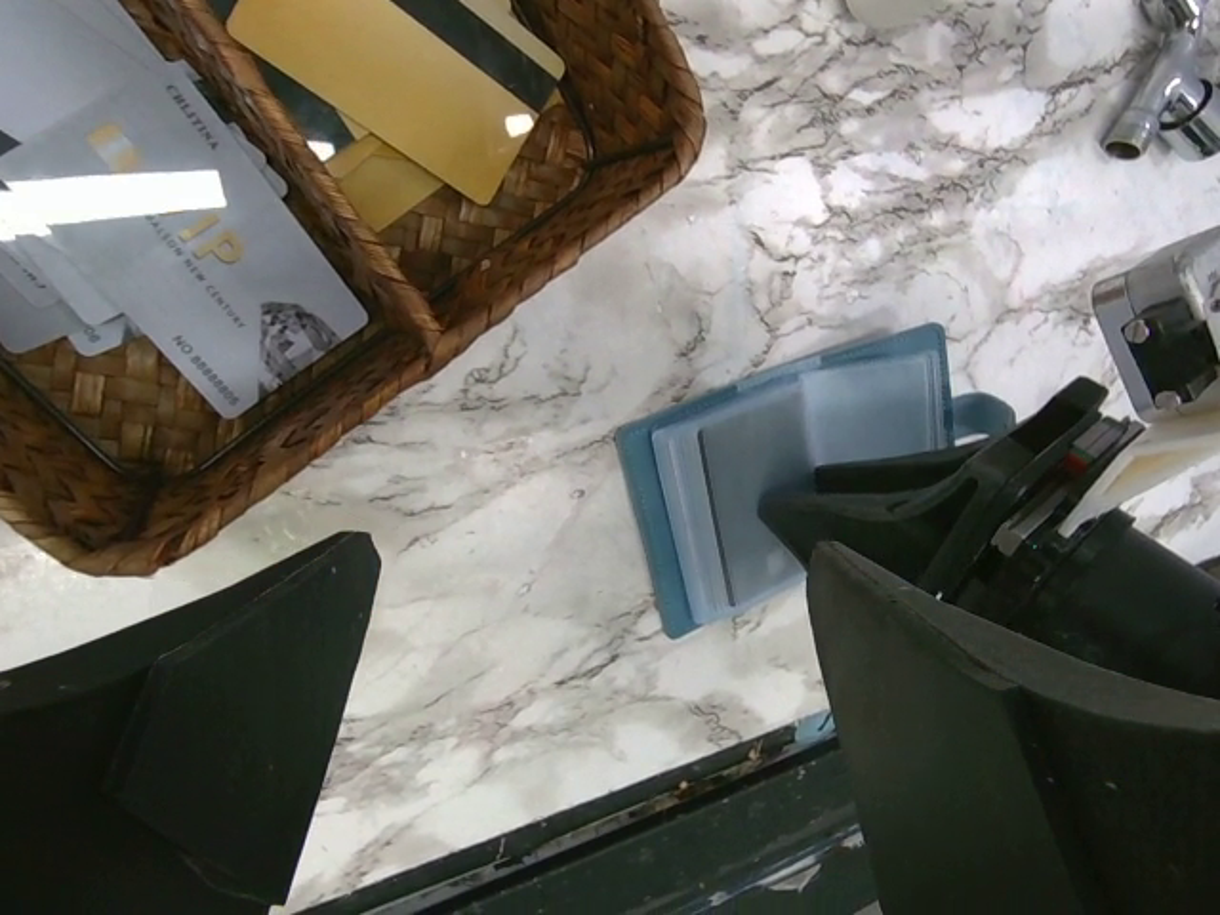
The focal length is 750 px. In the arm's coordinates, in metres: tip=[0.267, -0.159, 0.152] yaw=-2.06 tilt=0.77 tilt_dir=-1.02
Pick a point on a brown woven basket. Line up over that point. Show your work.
Brown woven basket: pixel (124, 475)
Spot straight below the gripper: (430, 439)
Error right in the picture ≈ -0.094 m
Error up in the picture ≈ 0.000 m
Picture right, in the arm's axes = (cos(yaw), sin(yaw)) = (cos(-2.06), sin(-2.06)) = (-0.470, -0.883)
Picture up, in the arm's axes = (-sin(yaw), cos(yaw)) = (0.883, -0.470)
Move = error right * picture right + error up * picture up = -0.094 * (-0.470, -0.883) + 0.000 * (0.883, -0.470) = (0.044, 0.083) m
Target = tip + move = (0.267, -0.159) + (0.044, 0.083) = (0.311, -0.076) m
Length of the move = sqrt(0.044^2 + 0.083^2) = 0.094 m
Lined up to begin with (within 0.02 m)? 0.094 >= 0.02, so no
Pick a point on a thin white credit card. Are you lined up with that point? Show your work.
Thin white credit card: pixel (248, 305)
Spot straight below the gripper: (430, 439)
Error right in the picture ≈ -0.055 m
Error up in the picture ≈ 0.049 m
Picture right, in the arm's axes = (cos(yaw), sin(yaw)) = (cos(-2.06), sin(-2.06)) = (-0.470, -0.883)
Picture up, in the arm's axes = (-sin(yaw), cos(yaw)) = (0.883, -0.470)
Move = error right * picture right + error up * picture up = -0.055 * (-0.470, -0.883) + 0.049 * (0.883, -0.470) = (0.069, 0.026) m
Target = tip + move = (0.267, -0.159) + (0.069, 0.026) = (0.336, -0.133) m
Length of the move = sqrt(0.069^2 + 0.026^2) = 0.074 m
Lined up (within 0.02 m)? 0.074 >= 0.02, so no
